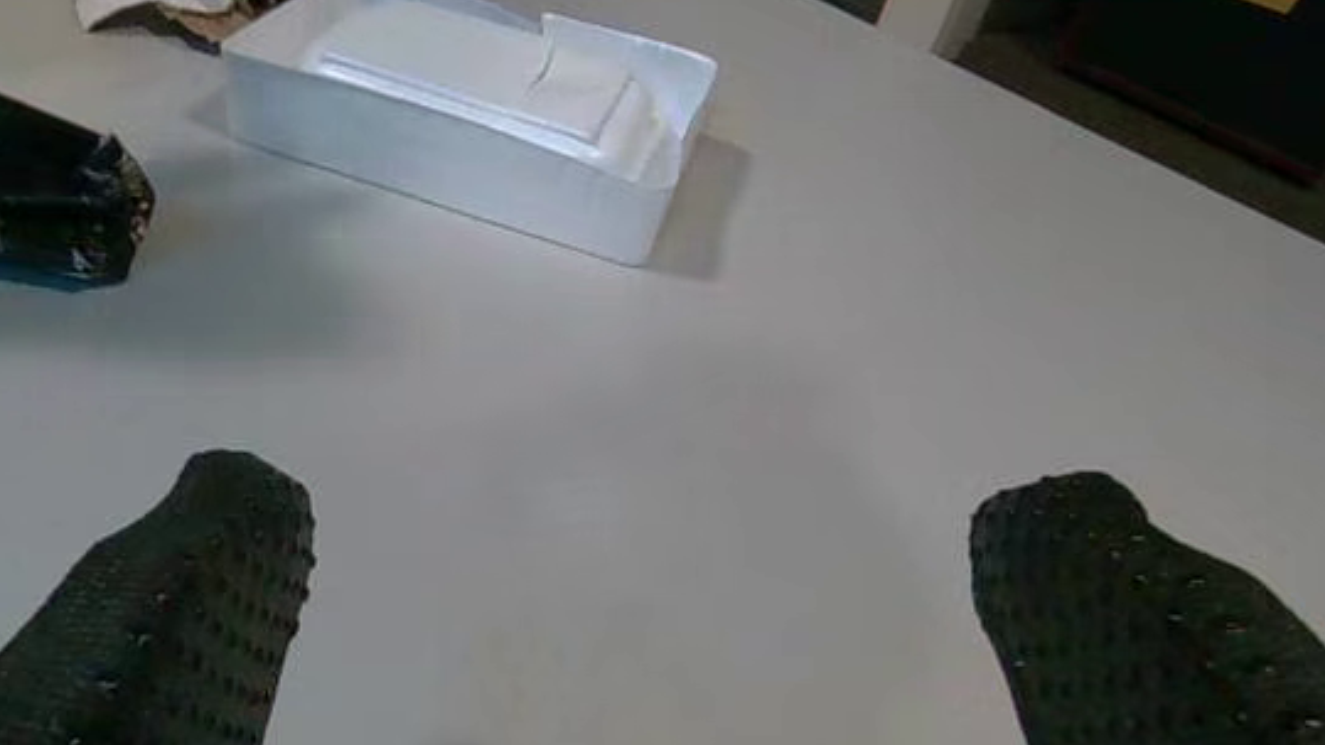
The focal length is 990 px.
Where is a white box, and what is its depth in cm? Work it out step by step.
Location: (554, 126)
Edges: (247, 29), (684, 166)
Span in pixels = √((684 - 247)² + (166 - 29)²) = 458 px
Real span ≈ 15.0 cm
Depth = focal length × real span / span in pixels = 990 × 15.0 / 458 = 32.4 cm
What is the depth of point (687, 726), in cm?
19.8
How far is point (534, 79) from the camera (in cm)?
34.0
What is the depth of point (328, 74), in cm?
31.5
